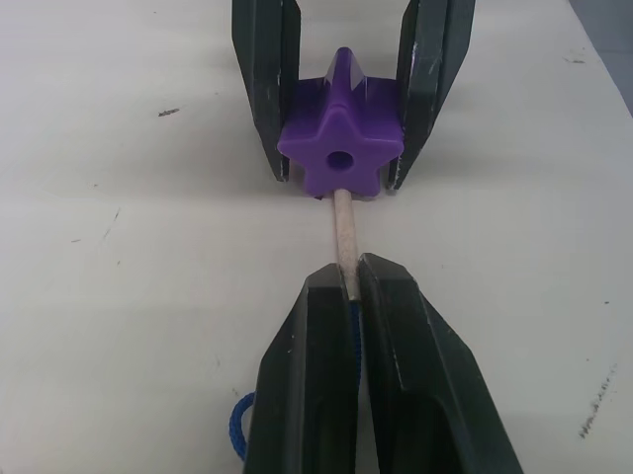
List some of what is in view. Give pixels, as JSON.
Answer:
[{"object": "dark-blue cord", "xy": [238, 434]}]

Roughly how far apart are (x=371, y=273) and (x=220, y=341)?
42 millimetres

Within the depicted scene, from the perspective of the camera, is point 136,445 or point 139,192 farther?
point 139,192

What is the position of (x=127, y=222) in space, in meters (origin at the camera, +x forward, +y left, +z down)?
(0.118, 0.058, -0.004)

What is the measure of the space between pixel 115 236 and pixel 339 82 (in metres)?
0.079

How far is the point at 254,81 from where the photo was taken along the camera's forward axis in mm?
101

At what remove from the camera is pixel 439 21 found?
0.094 metres

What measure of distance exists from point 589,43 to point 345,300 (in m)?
0.163

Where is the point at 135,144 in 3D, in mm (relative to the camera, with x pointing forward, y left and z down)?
(136, 64, -32)

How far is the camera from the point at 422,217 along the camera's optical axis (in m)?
0.116

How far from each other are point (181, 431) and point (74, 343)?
0.124 feet

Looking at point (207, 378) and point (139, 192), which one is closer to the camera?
point (207, 378)

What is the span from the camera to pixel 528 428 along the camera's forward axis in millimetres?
86

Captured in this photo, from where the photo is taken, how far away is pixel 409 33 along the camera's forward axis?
99 millimetres

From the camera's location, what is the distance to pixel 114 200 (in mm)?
123

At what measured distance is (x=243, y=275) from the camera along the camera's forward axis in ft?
0.351

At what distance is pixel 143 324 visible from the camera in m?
0.100

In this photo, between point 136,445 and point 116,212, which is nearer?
point 136,445
